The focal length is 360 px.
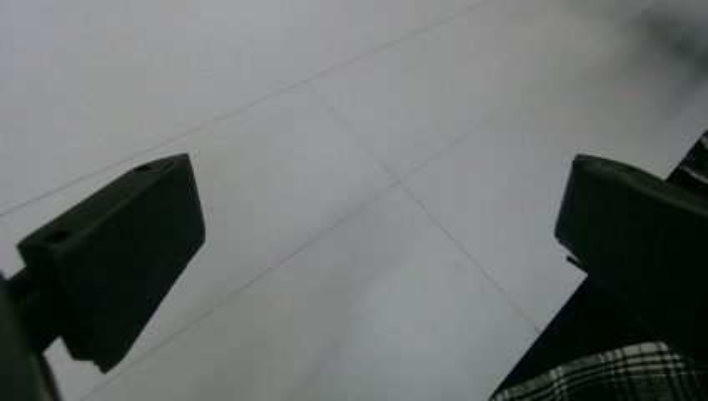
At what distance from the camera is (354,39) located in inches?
10.55

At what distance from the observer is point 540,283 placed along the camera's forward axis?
0.197 meters

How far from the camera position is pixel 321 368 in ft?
0.517

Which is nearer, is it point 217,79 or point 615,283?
point 615,283

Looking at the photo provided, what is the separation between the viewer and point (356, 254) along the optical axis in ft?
0.611

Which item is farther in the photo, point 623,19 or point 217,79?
point 623,19

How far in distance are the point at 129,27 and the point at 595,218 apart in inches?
10.95

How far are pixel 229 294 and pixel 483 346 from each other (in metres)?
0.123

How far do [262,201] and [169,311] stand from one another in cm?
6.7

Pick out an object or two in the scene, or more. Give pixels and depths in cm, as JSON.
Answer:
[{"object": "table", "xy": [334, 101], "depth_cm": 23.5}]

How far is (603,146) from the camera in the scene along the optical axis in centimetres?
25.9

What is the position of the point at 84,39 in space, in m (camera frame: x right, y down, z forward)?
(-0.167, -0.100, 0.223)

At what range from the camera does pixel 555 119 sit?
0.264m

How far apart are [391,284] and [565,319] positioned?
3.73 inches

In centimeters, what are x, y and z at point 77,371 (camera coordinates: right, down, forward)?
(-10.9, 6.8, 14.2)

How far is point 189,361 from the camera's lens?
15.0 centimetres

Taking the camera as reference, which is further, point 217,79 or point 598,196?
point 217,79

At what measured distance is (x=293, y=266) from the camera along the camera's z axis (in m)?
0.177
